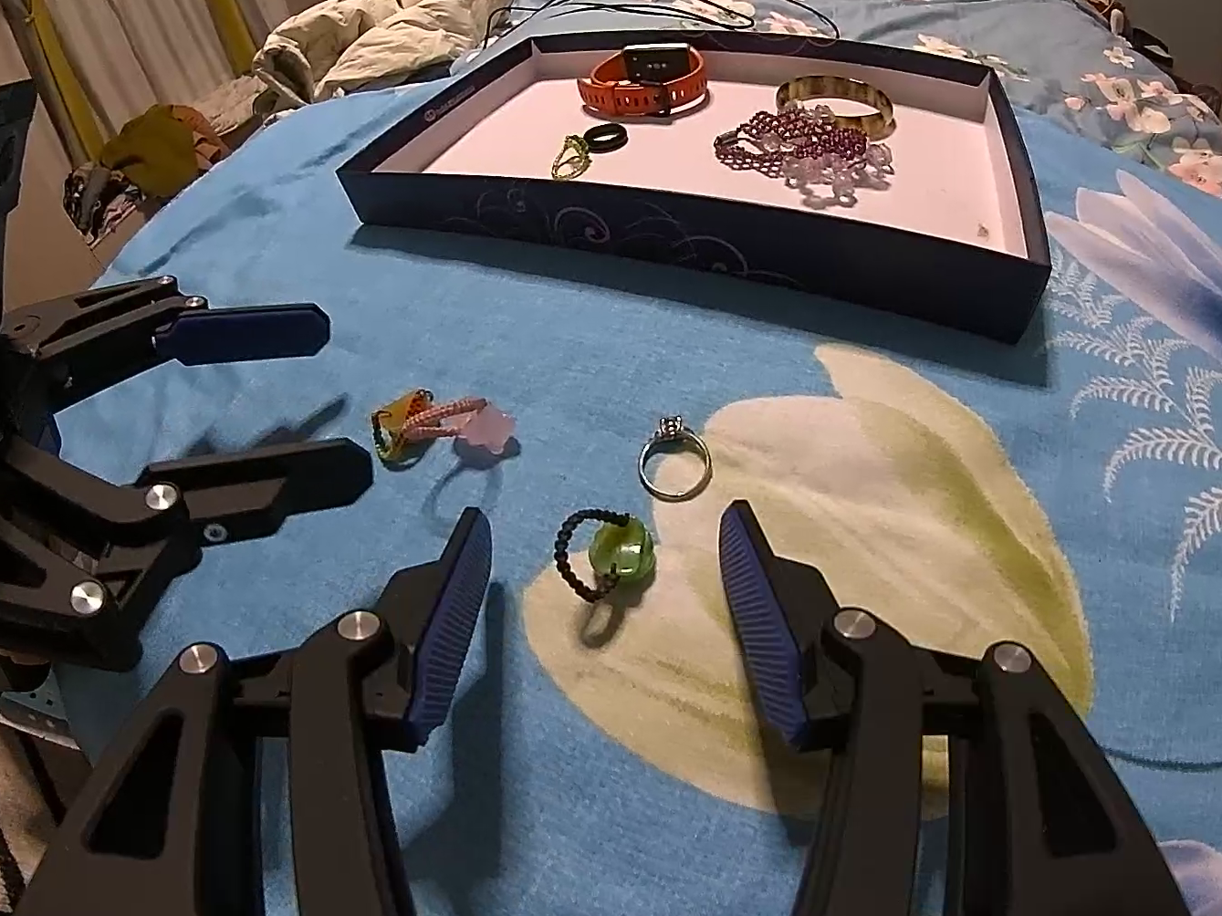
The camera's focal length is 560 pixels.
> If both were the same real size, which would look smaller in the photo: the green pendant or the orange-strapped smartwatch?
the orange-strapped smartwatch
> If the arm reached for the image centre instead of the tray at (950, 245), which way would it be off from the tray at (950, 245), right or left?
left
